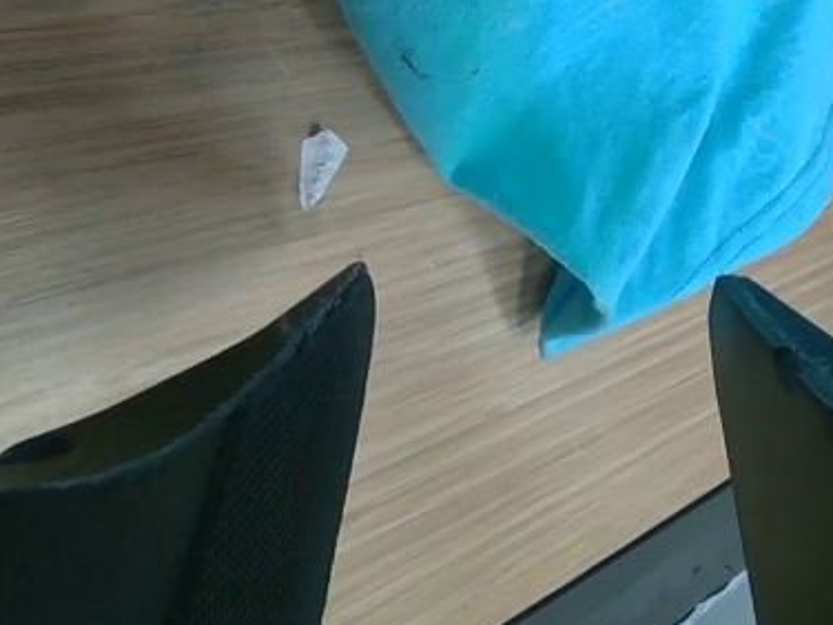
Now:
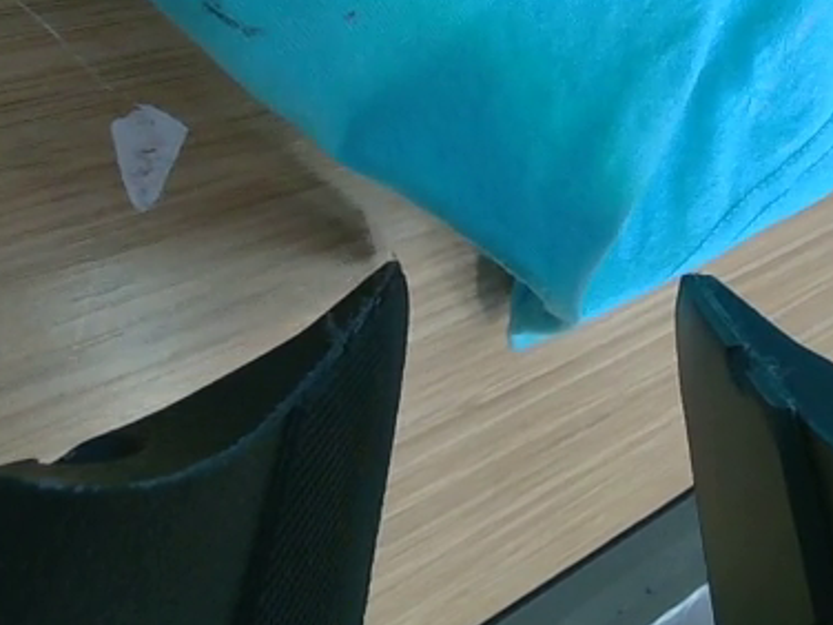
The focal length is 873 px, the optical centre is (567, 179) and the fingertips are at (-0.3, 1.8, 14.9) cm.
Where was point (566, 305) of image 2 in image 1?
[608, 303]
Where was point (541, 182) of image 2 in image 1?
[594, 209]
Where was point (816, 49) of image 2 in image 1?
[787, 120]
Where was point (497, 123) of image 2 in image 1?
[563, 159]
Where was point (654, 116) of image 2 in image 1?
[674, 161]
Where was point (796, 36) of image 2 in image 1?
[773, 109]
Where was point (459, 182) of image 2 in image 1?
[535, 203]
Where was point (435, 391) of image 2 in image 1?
[469, 396]
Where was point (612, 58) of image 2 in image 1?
[643, 117]
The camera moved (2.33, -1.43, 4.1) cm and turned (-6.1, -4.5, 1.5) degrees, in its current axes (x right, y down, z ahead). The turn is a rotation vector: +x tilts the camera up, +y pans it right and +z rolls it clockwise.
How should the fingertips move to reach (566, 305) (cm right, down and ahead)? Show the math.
Same point in image 1: (608, 303)
Lens distortion: small
Without the rotation = (608, 303) rotated by (6.1, 4.5, -1.5) degrees = (678, 208)
Disparity in x = 678 - 566 = 112 px
Pixels from centre = 678 - 567 = 111 px
Depth = (focal length * move right - pixels from centre * move ahead) / disparity = (873 * 2.33 - 111 * 4.1) / 112 = (2034.09 - 455.1) / 112 = 1578.99 / 112 = 14.1 cm
Right of the camera = (x - centre x) * depth / focal length = (566 - 567) * 14.1 / 873 = 0.0 cm
Down from the camera = (y - centre y) * depth / focal length = (305 - 179) * 14.1 / 873 = 2.0 cm
Offset = (right, down, depth) - fingertips = (0.0, 2.0, 14.1) - (-0.3, 1.8, 14.9) = (0.3, 0.2, -0.8) cm
If I closed now, would that point be between the fingertips? yes
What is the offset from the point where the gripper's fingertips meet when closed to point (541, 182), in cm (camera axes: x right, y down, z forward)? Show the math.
Same point in image 1: (594, 209)
Lens distortion: small
Without the rotation = (594, 209) rotated by (6.1, 4.5, -1.5) degrees = (663, 114)
Disparity in x = 663 - 541 = 122 px
Pixels from centre = 663 - 567 = 96 px
Depth = (focal length * move right - pixels from centre * move ahead) / disparity = (873 * 2.33 - 96 * 4.1) / 122 = (2034.09 - 393.6) / 122 = 1640.49 / 122 = 13.4 cm
Right of the camera = (x - centre x) * depth / focal length = (541 - 567) * 13.4 / 873 = -0.4 cm
Down from the camera = (y - centre y) * depth / focal length = (182 - 179) * 13.4 / 873 = 0.0 cm
Offset = (right, down, depth) - fingertips = (-0.4, 0.0, 13.4) - (-0.3, 1.8, 14.9) = (-0.1, -1.8, -1.5) cm
If I closed now, would that point be between the fingertips? no
